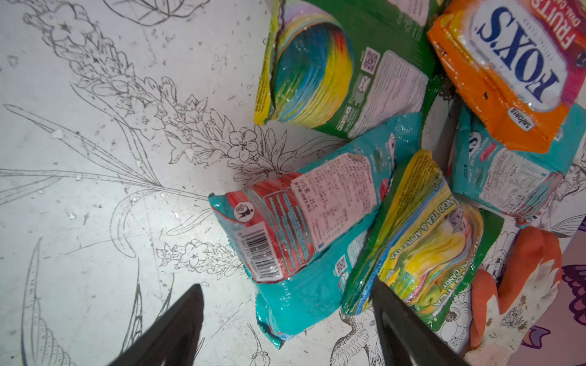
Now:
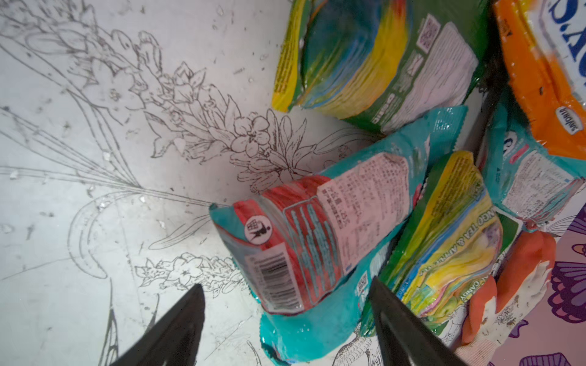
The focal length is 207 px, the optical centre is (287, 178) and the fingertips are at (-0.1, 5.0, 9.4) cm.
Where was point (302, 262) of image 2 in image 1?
[279, 237]
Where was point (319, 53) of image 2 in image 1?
[284, 82]
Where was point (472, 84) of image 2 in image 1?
[428, 94]
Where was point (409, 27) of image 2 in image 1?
[352, 58]
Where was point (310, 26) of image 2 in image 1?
[276, 64]
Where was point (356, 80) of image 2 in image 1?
[315, 99]
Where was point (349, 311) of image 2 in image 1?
[329, 289]
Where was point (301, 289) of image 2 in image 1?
[280, 260]
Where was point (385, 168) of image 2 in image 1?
[348, 165]
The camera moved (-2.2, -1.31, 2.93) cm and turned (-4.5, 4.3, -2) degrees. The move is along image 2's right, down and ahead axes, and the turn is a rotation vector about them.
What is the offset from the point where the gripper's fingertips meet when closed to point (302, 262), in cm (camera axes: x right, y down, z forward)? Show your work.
Same point in image 1: (279, 237)
Lens distortion: small
Without the rotation = (279, 237) rotated by (4.5, -4.3, 2) degrees = (262, 219)
Shift in y = 219 - 262 = -43 px
Pixels from centre = 219 - 178 = 41 px
Depth = (focal length * move down - pixels from centre * move ahead) / shift = (207 * (-1.31) - 41 * 2.93) / (-43) = (-271.17 - 120.13) / (-43) = -391.3 / (-43) = 9.1 cm
Right of the camera ≈ 0.7 cm
Down from the camera ≈ 3.5 cm
Offset = (right, down, depth) - fingertips = (0.7, 3.5, 9.1) - (-0.1, 5.0, 9.4) = (0.8, -1.5, -0.3) cm
Between the fingers? maybe
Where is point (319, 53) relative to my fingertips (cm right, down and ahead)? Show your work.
Same point in image 1: (284, 82)
Lens distortion: small
Without the rotation = (284, 82) rotated by (4.5, -4.3, 2) degrees = (272, 61)
Shift in x = 272 - 319 = -47 px
Pixels from centre = 272 - 287 = -15 px
Depth = (focal length * move right - pixels from centre * move ahead) / shift = (207 * (-2.2) - (-15) * 2.93) / (-47) = (-455.4 - (-43.95)) / (-47) = -411.45 / (-47) = 8.8 cm
Right of the camera ≈ 1.4 cm
Down from the camera ≈ -4.9 cm
Offset = (right, down, depth) - fingertips = (1.4, -4.9, 8.8) - (-0.1, 5.0, 9.4) = (1.5, -9.9, -0.6) cm
Between the fingers? no
